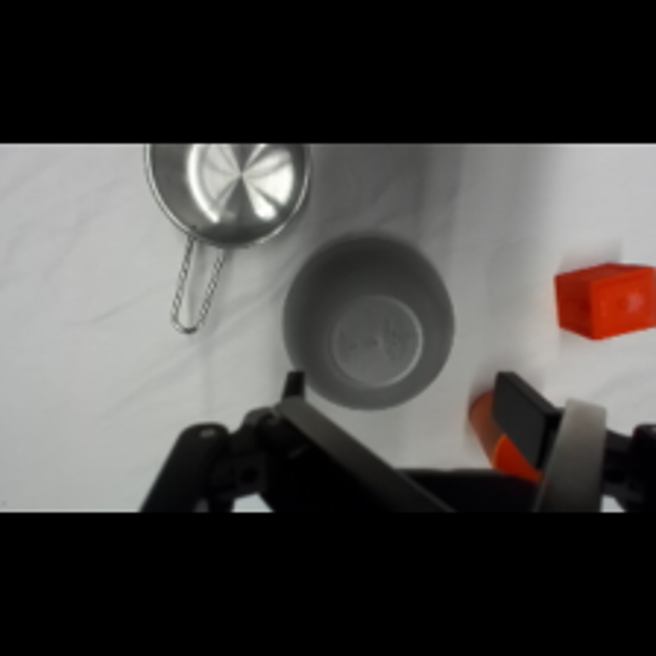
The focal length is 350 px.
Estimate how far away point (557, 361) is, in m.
0.389
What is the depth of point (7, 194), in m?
0.341
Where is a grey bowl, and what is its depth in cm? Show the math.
Pixel: (370, 323)
Endpoints: (369, 238), (369, 408)
Size in pixels = 408 − 238 = 170 px
Real size ≈ 16.6 cm
Distance from the camera = focal length × real size / size in pixels = 350 × 16.6 / 170 = 34.2 cm
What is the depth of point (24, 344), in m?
0.372
